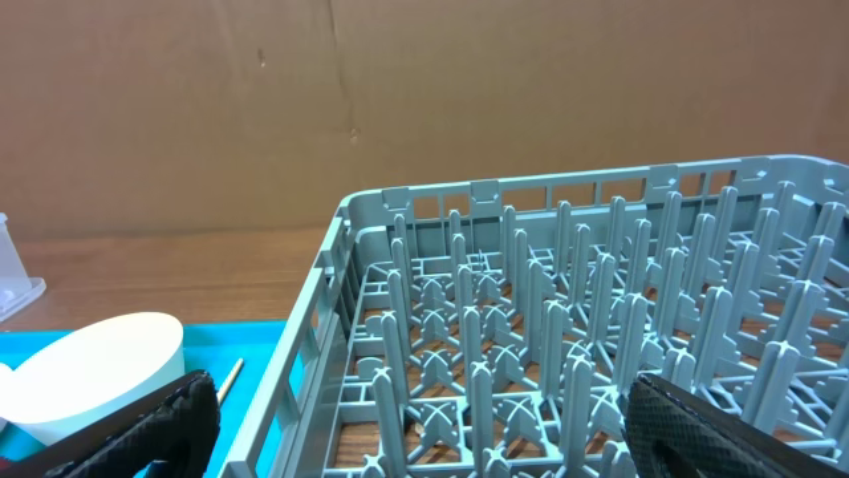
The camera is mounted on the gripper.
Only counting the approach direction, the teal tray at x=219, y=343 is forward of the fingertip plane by twenty-six centimetres.
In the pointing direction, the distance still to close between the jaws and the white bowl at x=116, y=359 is nineteen centimetres.
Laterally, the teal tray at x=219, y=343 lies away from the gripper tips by twenty centimetres to the left.
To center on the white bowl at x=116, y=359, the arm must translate left.
